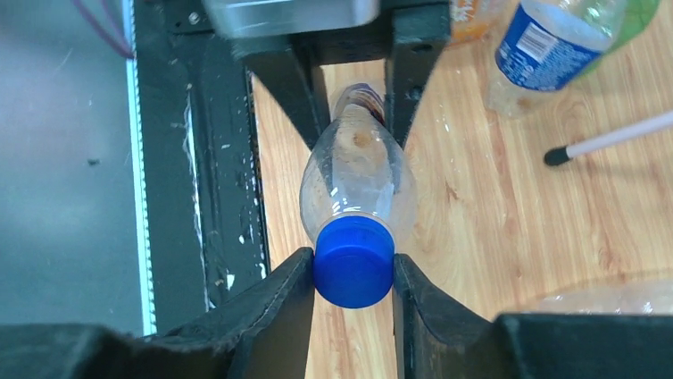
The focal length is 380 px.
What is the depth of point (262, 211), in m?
0.415
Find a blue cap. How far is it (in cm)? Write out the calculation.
Position in the image: (354, 246)
Edge pixels: (353, 216), (353, 307)
Size in the image = 307 - 216 = 91 px
Real size: about 3.3 cm
Distance = focal length * real size / size in the image = 380 * 3.3 / 91 = 13.8 cm
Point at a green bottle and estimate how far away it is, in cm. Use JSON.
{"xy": [641, 17], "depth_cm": 34.0}
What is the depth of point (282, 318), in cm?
9.4
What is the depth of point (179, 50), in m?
0.432
